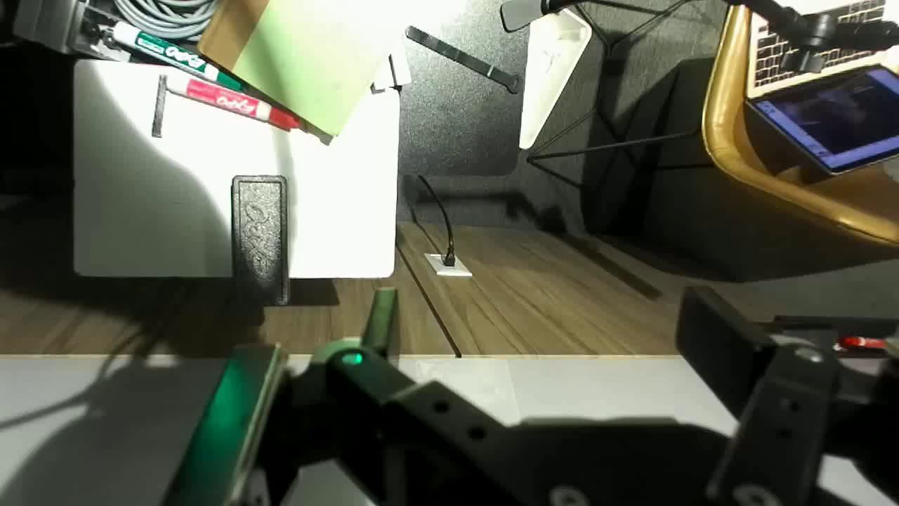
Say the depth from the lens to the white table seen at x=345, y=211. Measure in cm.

Roughly 52.4cm.

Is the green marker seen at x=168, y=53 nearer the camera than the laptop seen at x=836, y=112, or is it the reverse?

The green marker sits closer.

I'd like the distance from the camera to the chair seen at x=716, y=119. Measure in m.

I'd say 0.871m.

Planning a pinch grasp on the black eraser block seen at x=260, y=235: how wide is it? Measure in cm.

Looks like 5.2cm.

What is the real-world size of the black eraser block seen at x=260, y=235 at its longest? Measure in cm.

around 12.4cm

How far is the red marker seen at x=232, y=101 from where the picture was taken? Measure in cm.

Roughly 48.3cm.

